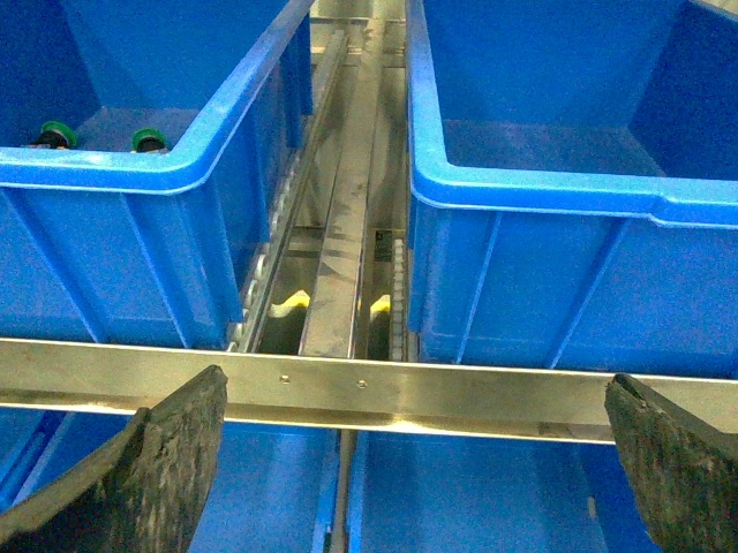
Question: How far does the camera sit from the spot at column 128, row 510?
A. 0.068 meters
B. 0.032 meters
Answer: A. 0.068 meters

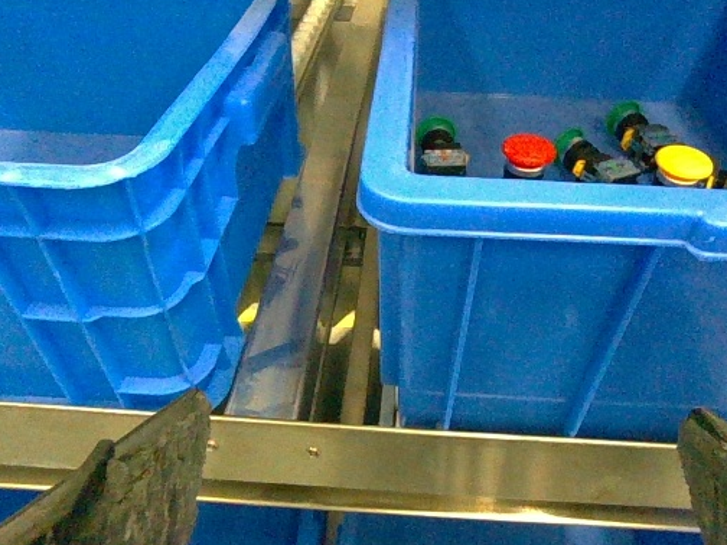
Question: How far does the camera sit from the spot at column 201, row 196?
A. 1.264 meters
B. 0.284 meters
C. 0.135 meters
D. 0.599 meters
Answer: B. 0.284 meters

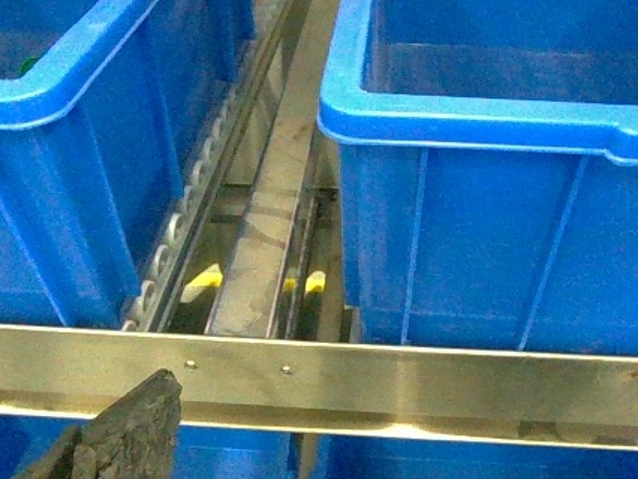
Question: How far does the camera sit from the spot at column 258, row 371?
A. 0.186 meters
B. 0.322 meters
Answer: B. 0.322 meters

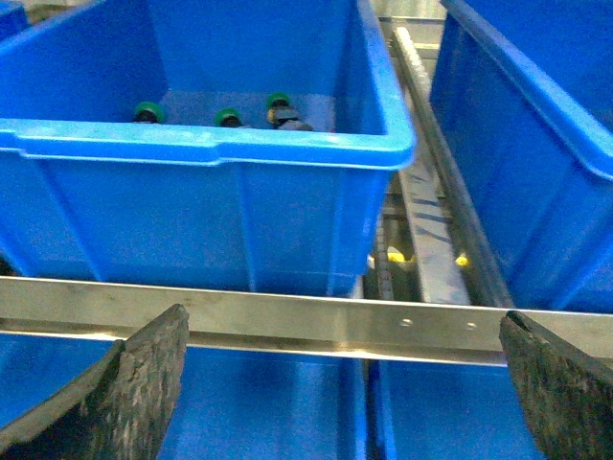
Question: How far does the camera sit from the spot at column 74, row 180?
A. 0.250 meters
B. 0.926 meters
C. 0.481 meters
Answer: A. 0.250 meters

